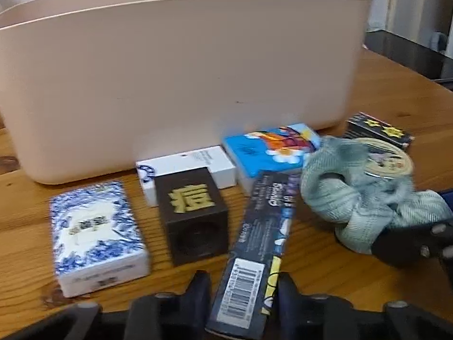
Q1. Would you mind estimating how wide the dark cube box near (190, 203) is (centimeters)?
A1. My estimate is 3 centimeters.

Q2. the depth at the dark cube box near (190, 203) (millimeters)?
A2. Roughly 173 millimeters from the viewpoint.

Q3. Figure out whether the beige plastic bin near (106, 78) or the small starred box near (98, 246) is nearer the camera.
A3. The small starred box is closer.

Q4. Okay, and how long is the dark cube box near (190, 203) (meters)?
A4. It's about 0.05 meters long.

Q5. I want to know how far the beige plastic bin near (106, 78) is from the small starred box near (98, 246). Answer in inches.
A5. Somewhere around 4 inches.

